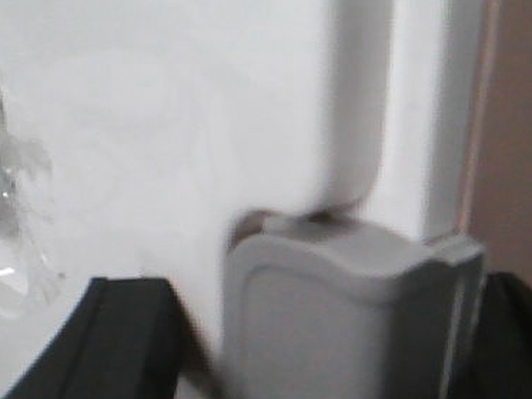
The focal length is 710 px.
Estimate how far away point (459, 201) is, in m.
0.086
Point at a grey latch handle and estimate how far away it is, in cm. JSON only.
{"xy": [337, 342], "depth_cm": 8.2}
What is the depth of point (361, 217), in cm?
8.7
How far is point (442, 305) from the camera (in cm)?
8.4
